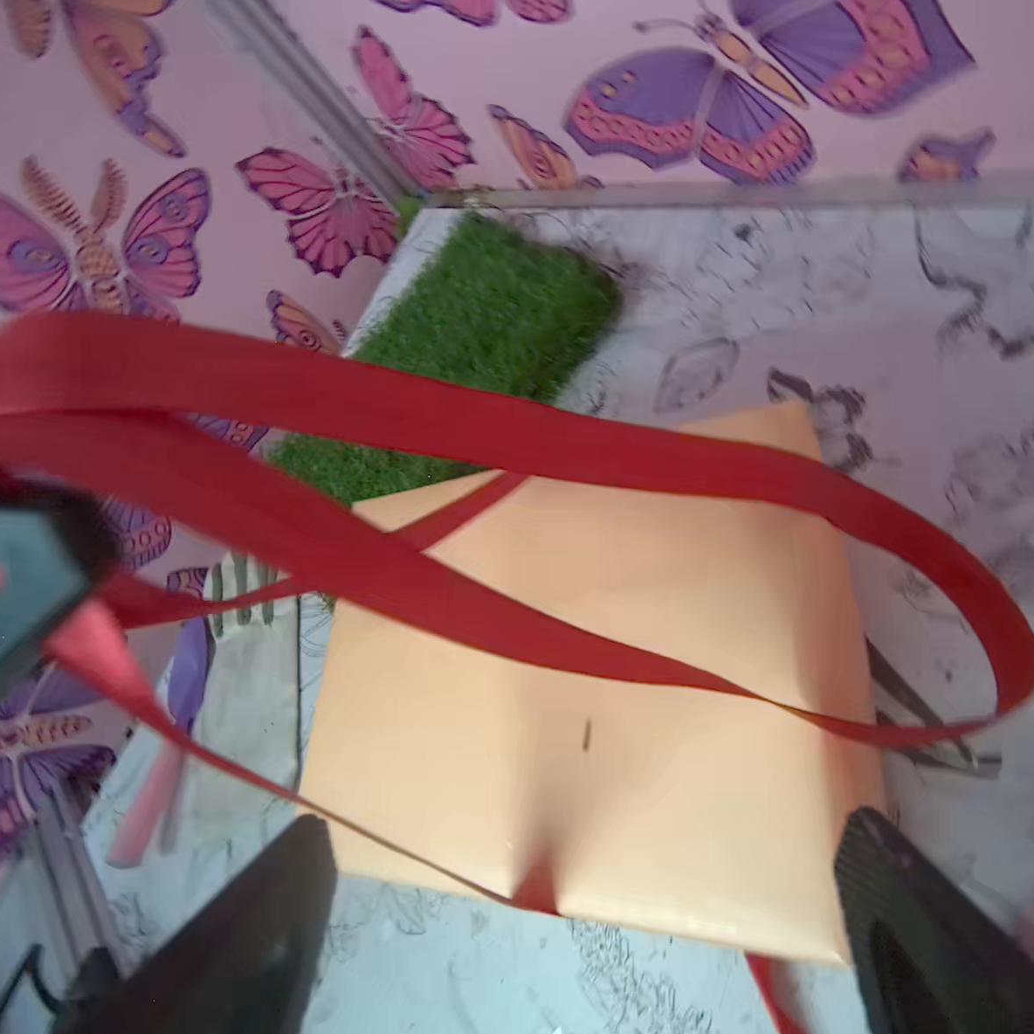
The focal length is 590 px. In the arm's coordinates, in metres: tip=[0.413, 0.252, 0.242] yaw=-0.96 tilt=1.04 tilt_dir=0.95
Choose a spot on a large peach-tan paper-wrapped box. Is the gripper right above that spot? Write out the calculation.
Large peach-tan paper-wrapped box: pixel (692, 794)
Where the gripper would land: (753, 849)
Gap right in the image ~ -0.017 m
Gap up in the image ~ 0.014 m
Image right, in the arm's axes = (cos(yaw), sin(yaw)) = (cos(-0.96), sin(-0.96)) = (0.574, -0.819)
Image up, in the arm's axes = (-sin(yaw), cos(yaw)) = (0.819, 0.574)
Move = gap right * image right + gap up * image up = -0.017 * (0.574, -0.819) + 0.014 * (0.819, 0.574) = (0.002, 0.022) m
Goal = tip + move = (0.413, 0.252) + (0.002, 0.022) = (0.415, 0.274) m
Length of the move = sqrt(0.002**2 + 0.022**2) = 0.022 m
Lined up (within 0.02 m)? 0.022 >= 0.02, so no
